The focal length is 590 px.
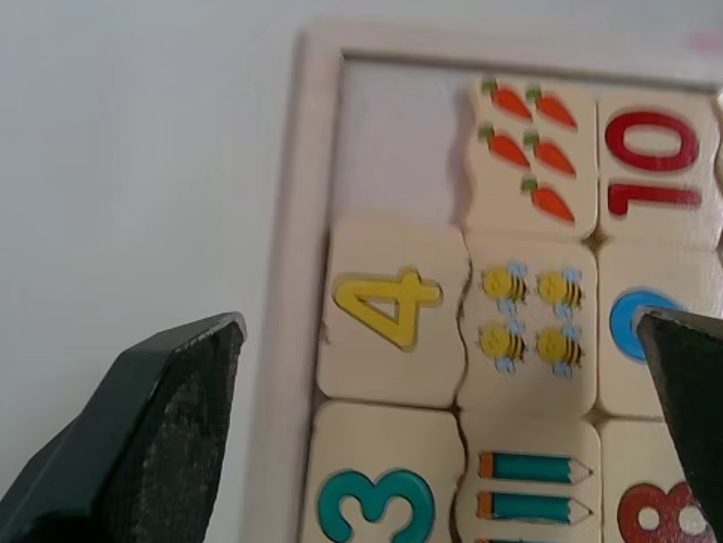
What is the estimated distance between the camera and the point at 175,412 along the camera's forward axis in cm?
7.4

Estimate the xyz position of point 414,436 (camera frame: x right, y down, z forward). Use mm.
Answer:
(10, 31, 110)

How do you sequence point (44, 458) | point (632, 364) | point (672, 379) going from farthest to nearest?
point (632, 364), point (672, 379), point (44, 458)

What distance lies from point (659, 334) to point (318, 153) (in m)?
0.076

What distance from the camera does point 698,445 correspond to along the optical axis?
0.081 meters

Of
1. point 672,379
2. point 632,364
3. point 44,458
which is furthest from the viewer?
point 632,364

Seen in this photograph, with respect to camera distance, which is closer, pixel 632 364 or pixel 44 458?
pixel 44 458

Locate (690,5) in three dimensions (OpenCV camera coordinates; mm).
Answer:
(81, -65, 139)

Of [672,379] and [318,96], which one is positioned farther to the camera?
[318,96]

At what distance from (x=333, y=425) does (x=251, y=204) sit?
4.9 cm

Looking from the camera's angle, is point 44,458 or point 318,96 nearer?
point 44,458

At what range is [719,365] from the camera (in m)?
0.075

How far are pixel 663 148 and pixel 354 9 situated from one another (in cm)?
7.7

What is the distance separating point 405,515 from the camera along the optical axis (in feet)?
0.349

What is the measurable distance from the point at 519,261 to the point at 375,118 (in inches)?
1.74

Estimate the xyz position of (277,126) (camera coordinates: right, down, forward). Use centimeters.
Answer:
(-1.8, -3.2, 12.9)

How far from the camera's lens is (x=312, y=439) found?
11.1 cm

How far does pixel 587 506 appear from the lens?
0.354 ft

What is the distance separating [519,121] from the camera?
0.416 ft

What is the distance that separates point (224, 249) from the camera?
12.2cm

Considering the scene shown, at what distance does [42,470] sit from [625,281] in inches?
4.15

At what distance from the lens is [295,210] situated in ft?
0.406

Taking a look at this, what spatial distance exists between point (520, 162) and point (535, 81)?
2.1cm
